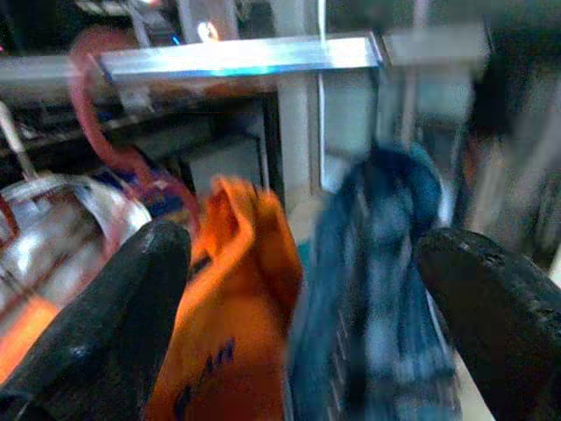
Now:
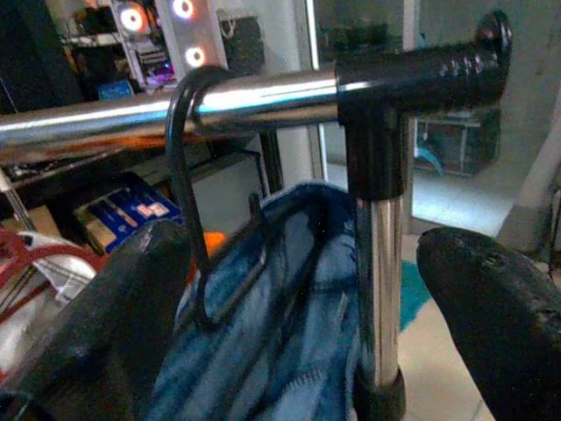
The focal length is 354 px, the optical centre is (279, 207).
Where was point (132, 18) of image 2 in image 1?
out of view
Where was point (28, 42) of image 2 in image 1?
[44, 2]
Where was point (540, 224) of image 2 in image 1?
[527, 221]
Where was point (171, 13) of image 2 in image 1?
out of view
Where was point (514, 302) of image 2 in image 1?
on the gripper
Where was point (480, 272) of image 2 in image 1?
on the gripper
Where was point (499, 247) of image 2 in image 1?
on the gripper
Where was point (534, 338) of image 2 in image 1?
on the gripper
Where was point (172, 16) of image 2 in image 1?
out of view
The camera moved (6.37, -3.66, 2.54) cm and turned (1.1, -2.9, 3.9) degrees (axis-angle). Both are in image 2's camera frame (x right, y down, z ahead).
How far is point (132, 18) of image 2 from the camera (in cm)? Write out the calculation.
Same point in image 1: out of view, so can't triangulate
Estimated depth ≈ 126.9 cm
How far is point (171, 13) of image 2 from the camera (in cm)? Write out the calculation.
Same point in image 1: out of view, so can't triangulate
Estimated depth ≈ 105.4 cm
